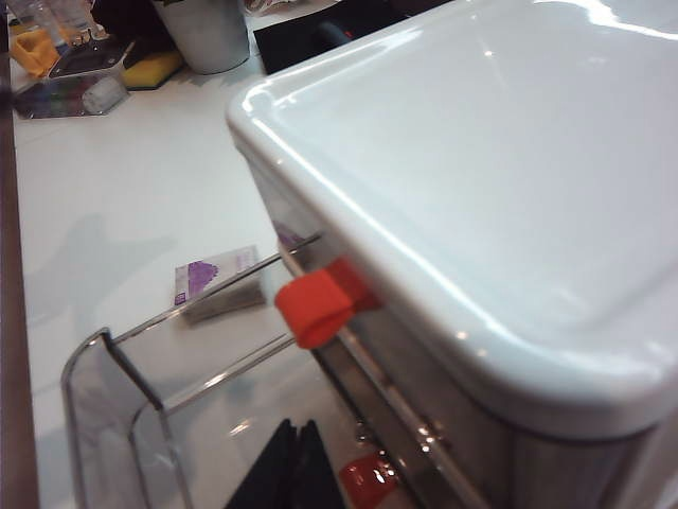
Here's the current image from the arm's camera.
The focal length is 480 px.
> Tell me how far into the scene the metal cup at (203, 31) sits, measured from the camera. I need it in centimeters. Leave out the unit.
81.9
> How far is the yellow sponge at (154, 68) from me, looking through this camera, in centimeters? Leave out the unit.
89.1
> In terms of depth, which comes first from the camera: the surface at (43, 392) or the surface at (328, 316)?
surface at (328, 316)
> Which lies at a shorter distance from the camera: the surface at (42, 66) or the surface at (322, 337)?
surface at (322, 337)
> Can you measure the yellow sponge at (154, 68) to the surface at (221, 338), in centimeters? Leave out the unit.
67.9
> From this vantage point, how far off is the surface at (479, 227), in centimeters? Leave out the unit.
8.5
> Give me the depth of the surface at (543, 20). I need it in centimeters. Leave out the unit.
14.4
